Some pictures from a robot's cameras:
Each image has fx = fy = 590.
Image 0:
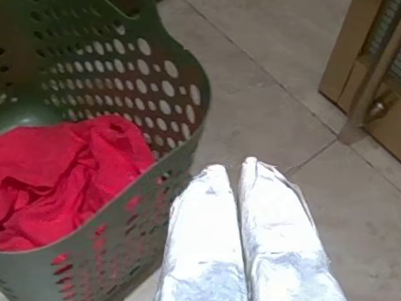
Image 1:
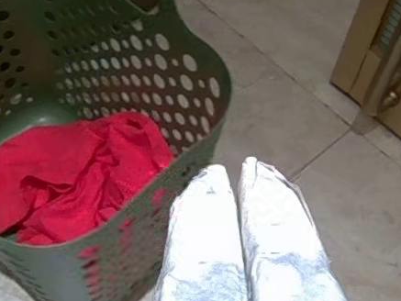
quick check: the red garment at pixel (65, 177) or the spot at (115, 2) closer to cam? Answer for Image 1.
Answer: the spot at (115, 2)
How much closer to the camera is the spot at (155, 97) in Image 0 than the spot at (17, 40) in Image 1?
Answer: 0.133 m
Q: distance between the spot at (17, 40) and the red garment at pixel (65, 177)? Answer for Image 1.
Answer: roughly 0.194 m
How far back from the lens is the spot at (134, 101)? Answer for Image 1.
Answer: roughly 0.725 m
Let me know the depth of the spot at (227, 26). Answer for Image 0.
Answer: roughly 1.017 m
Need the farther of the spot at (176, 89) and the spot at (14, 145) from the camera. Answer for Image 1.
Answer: the spot at (14, 145)
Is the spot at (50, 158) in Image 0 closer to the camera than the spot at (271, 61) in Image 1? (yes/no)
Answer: yes
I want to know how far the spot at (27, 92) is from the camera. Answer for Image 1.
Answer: roughly 0.840 m
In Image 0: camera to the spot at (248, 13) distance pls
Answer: roughly 1.038 m
